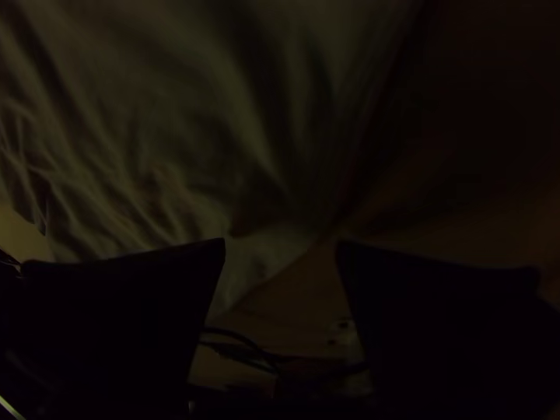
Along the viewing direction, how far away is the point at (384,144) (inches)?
3.5 inches

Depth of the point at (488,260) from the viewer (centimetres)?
12.8 centimetres

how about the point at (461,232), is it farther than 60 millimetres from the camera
yes

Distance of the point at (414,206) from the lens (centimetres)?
10.5 centimetres

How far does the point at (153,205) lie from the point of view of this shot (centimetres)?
12.2 centimetres

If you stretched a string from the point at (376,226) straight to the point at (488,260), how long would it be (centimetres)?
9.2 centimetres

